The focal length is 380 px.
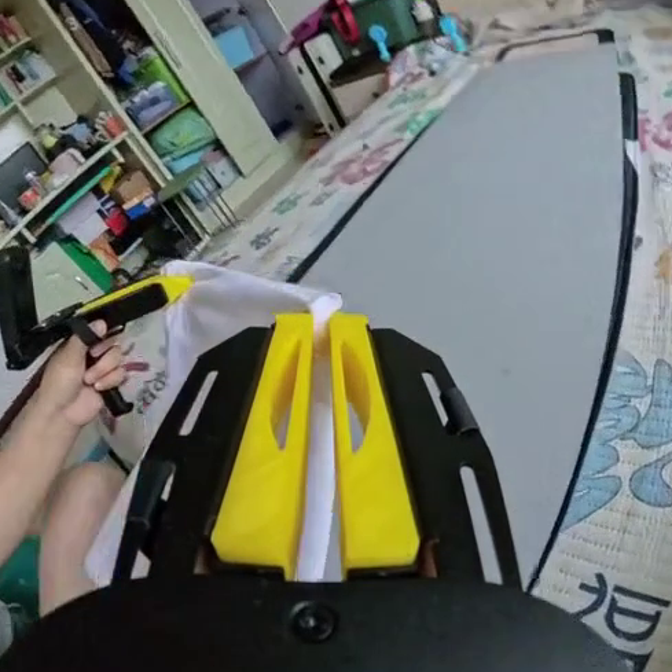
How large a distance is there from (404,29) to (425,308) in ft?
7.211

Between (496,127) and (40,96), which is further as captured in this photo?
(40,96)

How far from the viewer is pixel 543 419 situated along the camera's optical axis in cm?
34.3

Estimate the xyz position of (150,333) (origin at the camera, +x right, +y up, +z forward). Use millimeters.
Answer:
(-461, 5, 893)

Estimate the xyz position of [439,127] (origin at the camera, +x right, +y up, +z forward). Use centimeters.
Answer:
(28.6, 56.4, 94.3)

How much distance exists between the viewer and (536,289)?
1.458 feet

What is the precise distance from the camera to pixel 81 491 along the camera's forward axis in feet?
1.732

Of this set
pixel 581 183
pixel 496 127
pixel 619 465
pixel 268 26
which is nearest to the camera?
pixel 619 465

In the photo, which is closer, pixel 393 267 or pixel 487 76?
pixel 393 267

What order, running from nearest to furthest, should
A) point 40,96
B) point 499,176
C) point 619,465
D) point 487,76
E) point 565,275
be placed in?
point 619,465
point 565,275
point 499,176
point 487,76
point 40,96

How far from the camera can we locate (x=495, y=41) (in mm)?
1432

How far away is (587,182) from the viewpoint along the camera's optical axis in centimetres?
52.1

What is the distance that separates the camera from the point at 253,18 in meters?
2.549

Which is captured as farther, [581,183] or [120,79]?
[120,79]

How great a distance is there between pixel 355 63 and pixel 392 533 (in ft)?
8.612

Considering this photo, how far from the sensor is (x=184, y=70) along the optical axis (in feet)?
7.650

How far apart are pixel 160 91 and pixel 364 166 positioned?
7.588ft

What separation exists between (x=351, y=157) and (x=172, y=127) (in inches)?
83.83

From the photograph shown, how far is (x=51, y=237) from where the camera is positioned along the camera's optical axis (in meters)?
2.300

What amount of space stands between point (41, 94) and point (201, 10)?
1.489 m

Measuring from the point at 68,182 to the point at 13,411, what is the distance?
2.043m

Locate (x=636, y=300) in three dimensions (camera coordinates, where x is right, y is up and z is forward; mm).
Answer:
(357, 39, 378)

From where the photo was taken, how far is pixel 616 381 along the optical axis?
13.35 inches
